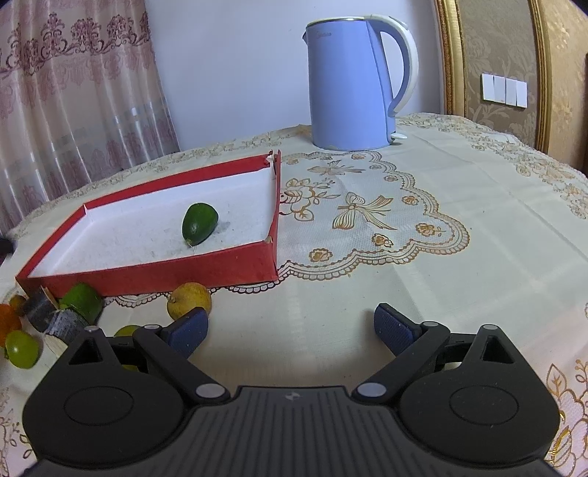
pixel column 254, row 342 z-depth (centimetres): 15.5
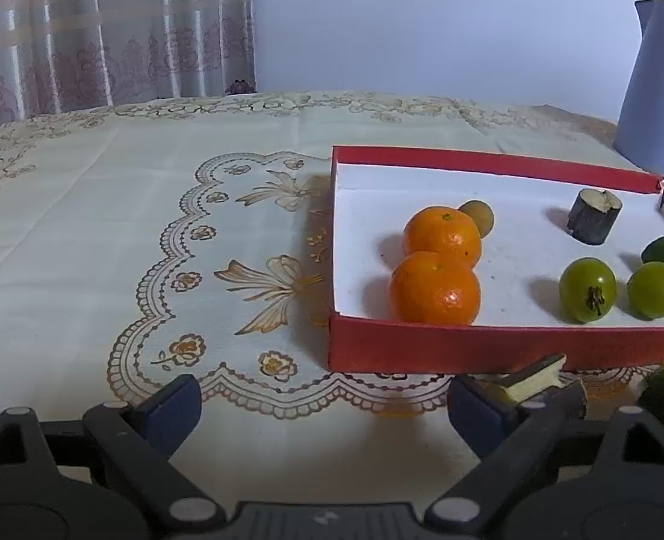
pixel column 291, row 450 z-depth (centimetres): 16.1
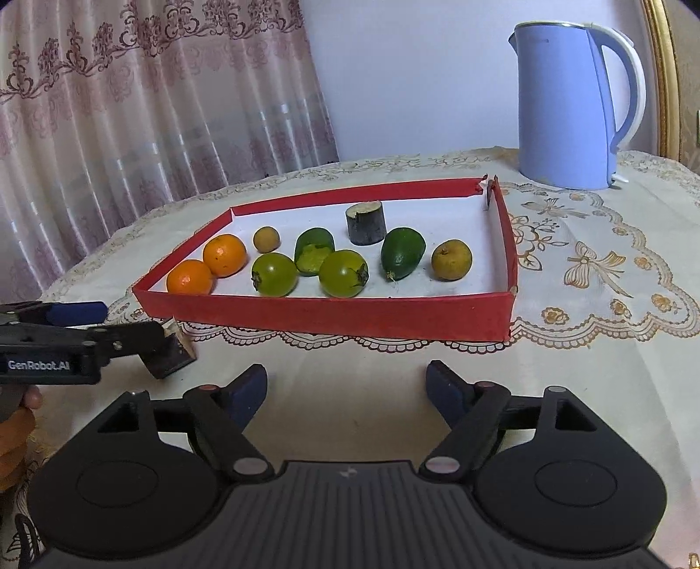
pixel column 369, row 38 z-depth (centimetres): 91.0
